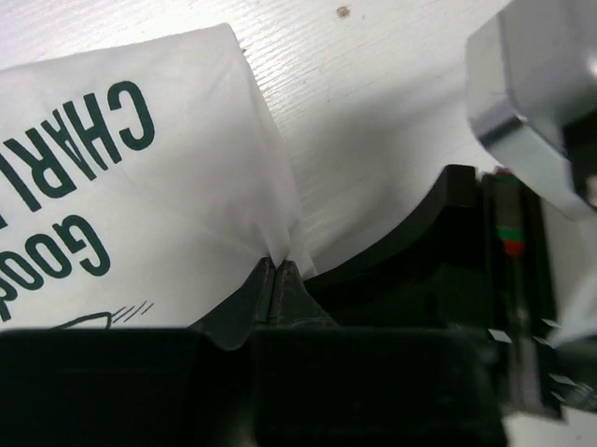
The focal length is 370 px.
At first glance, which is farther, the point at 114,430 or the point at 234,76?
the point at 234,76

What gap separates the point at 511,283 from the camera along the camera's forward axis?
104 mm

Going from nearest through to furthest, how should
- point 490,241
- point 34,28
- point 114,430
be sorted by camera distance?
point 114,430
point 490,241
point 34,28

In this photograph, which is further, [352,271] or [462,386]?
[352,271]

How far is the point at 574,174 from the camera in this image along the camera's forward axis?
64 mm

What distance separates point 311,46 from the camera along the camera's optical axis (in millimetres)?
185

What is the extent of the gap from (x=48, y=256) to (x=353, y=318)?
0.488 feet

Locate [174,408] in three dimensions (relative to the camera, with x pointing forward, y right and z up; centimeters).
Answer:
(3.4, -1.1, -1.7)

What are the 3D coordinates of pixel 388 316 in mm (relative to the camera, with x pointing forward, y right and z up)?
(133, 35, -32)

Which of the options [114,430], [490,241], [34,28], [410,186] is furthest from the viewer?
[410,186]

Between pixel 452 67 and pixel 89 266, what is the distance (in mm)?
222

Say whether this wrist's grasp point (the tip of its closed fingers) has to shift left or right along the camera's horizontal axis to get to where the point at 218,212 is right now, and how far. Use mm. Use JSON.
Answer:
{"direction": "left", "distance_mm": 32}

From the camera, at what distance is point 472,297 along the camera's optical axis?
10.1 centimetres

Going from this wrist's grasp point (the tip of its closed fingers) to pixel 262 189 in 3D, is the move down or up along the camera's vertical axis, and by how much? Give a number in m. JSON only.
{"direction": "up", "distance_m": 0.036}

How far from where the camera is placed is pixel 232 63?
0.177 m

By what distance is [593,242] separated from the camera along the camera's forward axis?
0.075 meters

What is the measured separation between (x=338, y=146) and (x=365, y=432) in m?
0.184

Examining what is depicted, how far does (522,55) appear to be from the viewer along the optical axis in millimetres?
70

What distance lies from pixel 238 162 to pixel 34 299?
12.3 cm

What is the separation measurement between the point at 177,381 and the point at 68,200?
0.170m

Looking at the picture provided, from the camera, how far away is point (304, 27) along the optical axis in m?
0.182

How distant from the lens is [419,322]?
115 mm

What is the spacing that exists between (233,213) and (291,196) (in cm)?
3.3

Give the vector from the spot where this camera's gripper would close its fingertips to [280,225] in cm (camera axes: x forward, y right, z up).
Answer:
(4.7, -0.1, 1.7)

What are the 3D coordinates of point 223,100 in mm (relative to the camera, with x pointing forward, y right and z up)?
(178, -33, 62)

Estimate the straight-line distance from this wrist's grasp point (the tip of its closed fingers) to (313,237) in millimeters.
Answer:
67
